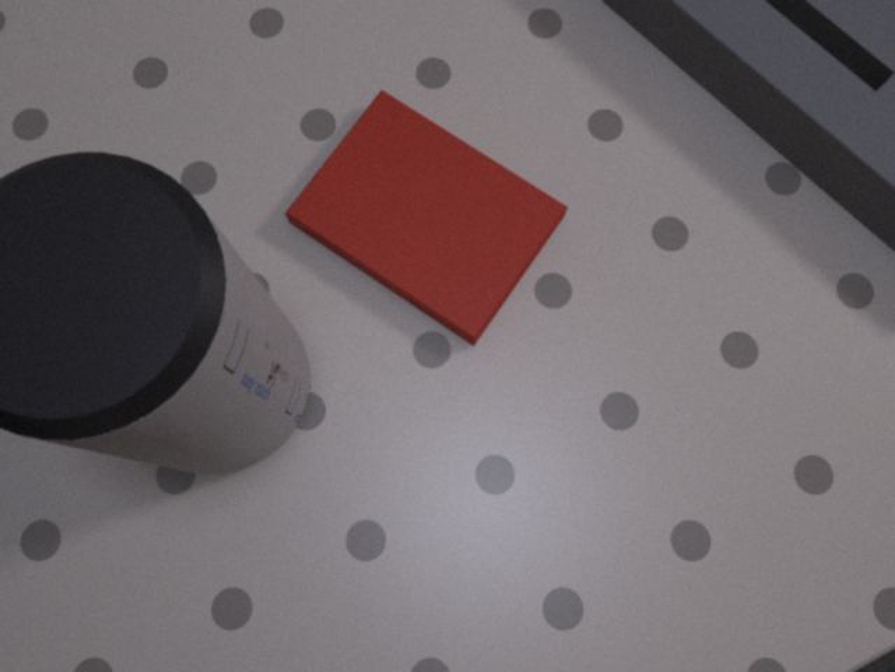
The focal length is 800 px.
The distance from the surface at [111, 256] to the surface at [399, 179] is 5.6 in.
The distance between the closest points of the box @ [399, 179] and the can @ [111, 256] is 1.2 in.
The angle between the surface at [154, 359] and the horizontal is 0 deg.
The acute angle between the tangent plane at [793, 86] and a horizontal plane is 0 deg.
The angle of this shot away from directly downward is 13 deg.
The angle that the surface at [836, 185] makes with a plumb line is 0 deg.
